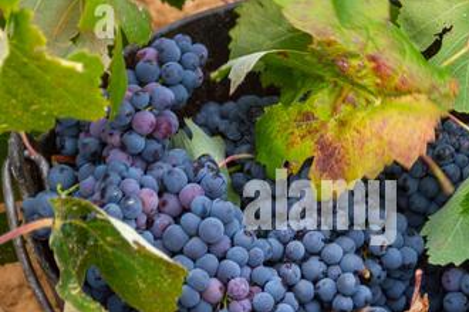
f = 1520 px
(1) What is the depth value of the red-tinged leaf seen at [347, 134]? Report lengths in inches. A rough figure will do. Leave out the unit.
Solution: 37
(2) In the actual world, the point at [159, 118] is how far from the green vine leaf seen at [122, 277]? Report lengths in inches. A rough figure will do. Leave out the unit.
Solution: 6
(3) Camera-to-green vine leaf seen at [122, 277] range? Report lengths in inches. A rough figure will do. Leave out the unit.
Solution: 35
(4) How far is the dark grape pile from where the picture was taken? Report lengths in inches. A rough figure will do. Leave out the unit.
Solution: 38
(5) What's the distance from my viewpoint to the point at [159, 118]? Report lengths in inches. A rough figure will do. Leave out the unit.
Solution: 39
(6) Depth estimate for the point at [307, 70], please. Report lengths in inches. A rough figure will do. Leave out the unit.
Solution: 39
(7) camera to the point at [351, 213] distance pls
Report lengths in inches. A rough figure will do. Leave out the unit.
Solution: 39
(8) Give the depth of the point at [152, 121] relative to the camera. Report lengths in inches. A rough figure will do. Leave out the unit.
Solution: 38
